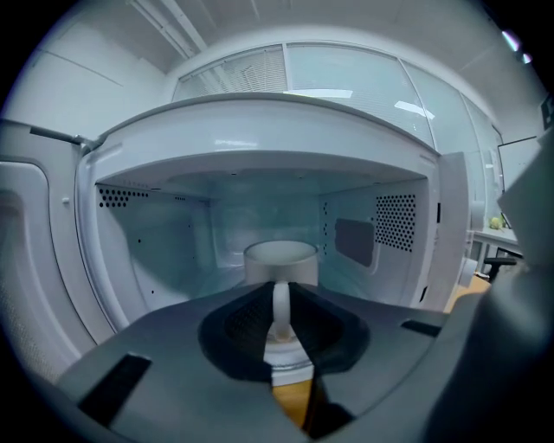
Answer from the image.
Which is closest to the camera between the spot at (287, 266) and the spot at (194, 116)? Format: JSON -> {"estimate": "spot at (194, 116)"}
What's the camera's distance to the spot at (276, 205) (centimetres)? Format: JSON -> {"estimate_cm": 33.1}
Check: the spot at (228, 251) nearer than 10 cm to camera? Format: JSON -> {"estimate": false}
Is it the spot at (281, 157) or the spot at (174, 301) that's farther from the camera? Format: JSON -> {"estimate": "spot at (174, 301)"}
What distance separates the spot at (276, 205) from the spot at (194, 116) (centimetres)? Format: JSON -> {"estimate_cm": 28.5}
